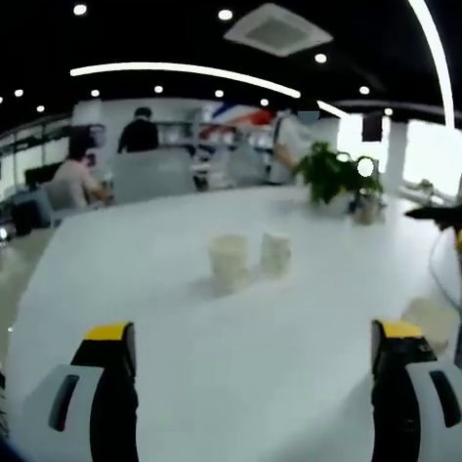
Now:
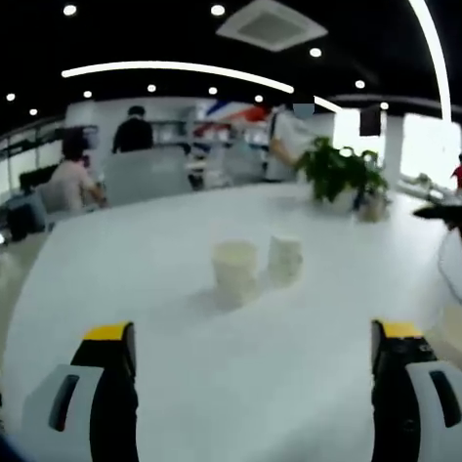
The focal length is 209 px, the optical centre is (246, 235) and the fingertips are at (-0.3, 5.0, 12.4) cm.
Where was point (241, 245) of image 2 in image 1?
[235, 239]
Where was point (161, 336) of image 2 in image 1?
[160, 327]
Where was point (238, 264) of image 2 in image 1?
[232, 255]
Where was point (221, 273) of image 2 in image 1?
[217, 263]
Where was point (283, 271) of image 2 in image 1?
[274, 264]
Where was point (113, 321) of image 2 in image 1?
[114, 319]
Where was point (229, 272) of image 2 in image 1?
[224, 262]
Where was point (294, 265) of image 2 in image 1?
[283, 259]
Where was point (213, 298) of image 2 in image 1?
[210, 287]
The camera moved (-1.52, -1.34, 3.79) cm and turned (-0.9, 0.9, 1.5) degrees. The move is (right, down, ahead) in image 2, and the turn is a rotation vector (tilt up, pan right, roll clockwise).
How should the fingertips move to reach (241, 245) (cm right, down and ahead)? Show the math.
Same point in image 1: (235, 239)
Lens distortion: small
With the camera's turn undone = (235, 239) rotated by (0.9, -0.9, -1.5) degrees = (232, 236)
Shift in x = 232 - 241 = -9 px, too small to triangulate
Depth by eye ~ 32.0 cm
Right of the camera = (x - centre x) * depth / focal length = (241 - 246) * 32.0 / 209 = -0.8 cm
Down from the camera = (y - centre y) * depth / focal length = (245 - 235) * 32.0 / 209 = 1.5 cm
Offset = (right, down, depth) - fingertips = (-0.8, 1.5, 32.0) - (-0.3, 5.0, 12.4) = (-0.5, -3.5, 19.6) cm
If I closed now, would that point be between the fingertips? no
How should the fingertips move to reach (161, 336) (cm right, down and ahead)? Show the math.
Same point in image 1: (160, 327)
Lens distortion: too large to triangulate
Depth by eye ~ 24.1 cm
Right of the camera ~ -11.6 cm
Down from the camera ~ 13.7 cm
Offset = (right, down, depth) - fingertips = (-11.6, 13.7, 24.1) - (-0.3, 5.0, 12.4) = (-11.3, 8.7, 11.7) cm
If I closed now, would that point be between the fingertips? no
